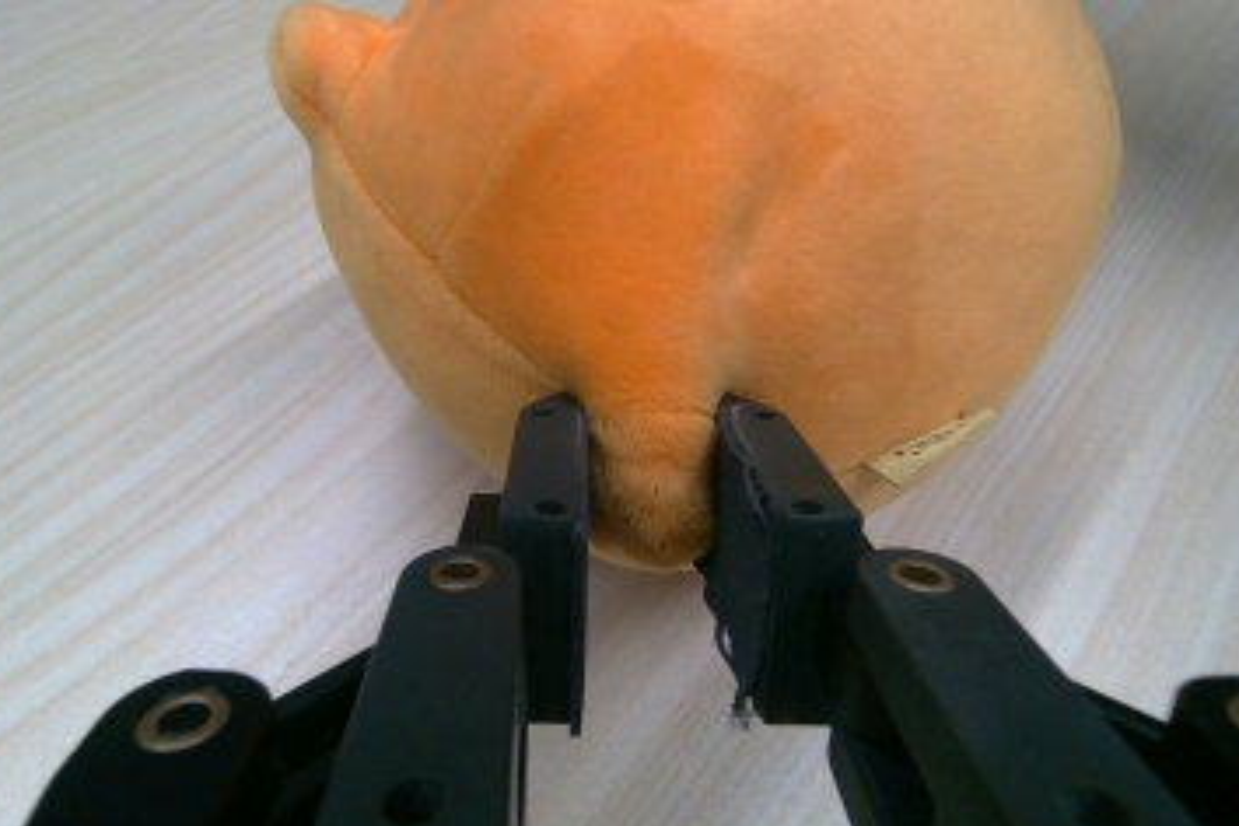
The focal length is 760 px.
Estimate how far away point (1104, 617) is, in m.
0.158
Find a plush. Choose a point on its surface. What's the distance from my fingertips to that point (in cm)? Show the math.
Where the fingertips would meet: at (646, 470), depth ≈ 11.4 cm
Plush: at (677, 201), depth ≈ 9.2 cm
Forward = object depth - fingertip depth = 9.2 - 11.4 = -2.2 cm
Right of the fingertips ≈ 0.2 cm
Down from the fingertips ≈ -3.4 cm
Total distance = √(forward² + right² + down²) = √((-2.2)² + 0.2² + (-3.4)²) = 4.1 cm
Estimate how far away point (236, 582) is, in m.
0.158
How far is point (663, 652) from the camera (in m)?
0.152
